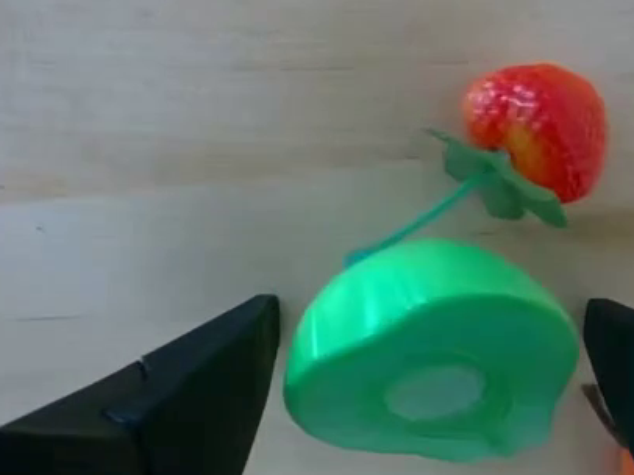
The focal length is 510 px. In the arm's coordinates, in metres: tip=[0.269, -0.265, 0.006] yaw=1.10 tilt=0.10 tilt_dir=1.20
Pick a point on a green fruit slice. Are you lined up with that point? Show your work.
Green fruit slice: at (430, 349)
Spot straight below the gripper: (429, 320)
Error right in the picture ≈ -0.004 m
Error up in the picture ≈ 0.007 m, ignoring height (the point only appears below the landing spot because of the viewpoint)
Picture right, in the arm's axes = (cos(yaw), sin(yaw)) = (cos(1.10), sin(1.10)) = (0.454, 0.891)
Picture up, in the arm's axes = (-sin(yaw), cos(yaw)) = (-0.891, 0.454)
Move = error right * picture right + error up * picture up = -0.004 * (0.454, 0.891) + 0.007 * (-0.891, 0.454) = (-0.008, 0.000) m
New position = tip + move = (0.269, -0.265) + (-0.008, 0.000) = (0.261, -0.265) m
Distance to move = sqrt((-0.008)^2 + 0.000^2) = 0.008 m
Lined up (within 0.02 m)? 0.008 < 0.02, so yes
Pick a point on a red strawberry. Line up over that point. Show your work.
Red strawberry: at (539, 125)
Spot straight below the gripper: (429, 320)
Error right in the picture ≈ 0.018 m
Error up in the picture ≈ 0.043 m
Picture right, in the arm's axes = (cos(yaw), sin(yaw)) = (cos(1.10), sin(1.10)) = (0.454, 0.891)
Picture up, in the arm's axes = (-sin(yaw), cos(yaw)) = (-0.891, 0.454)
Move = error right * picture right + error up * picture up = 0.018 * (0.454, 0.891) + 0.043 * (-0.891, 0.454) = (-0.030, 0.036) m
New position = tip + move = (0.269, -0.265) + (-0.030, 0.036) = (0.239, -0.229) m
Distance to move = sqrt((-0.030)^2 + 0.036^2) = 0.047 m
Already lined up (within 0.02 m)? 0.047 >= 0.02, so no
